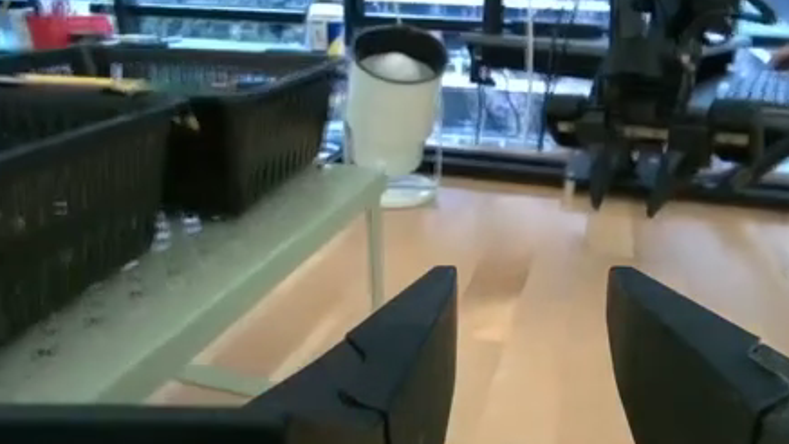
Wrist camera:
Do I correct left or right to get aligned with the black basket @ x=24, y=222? left
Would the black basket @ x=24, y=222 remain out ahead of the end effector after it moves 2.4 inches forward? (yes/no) no
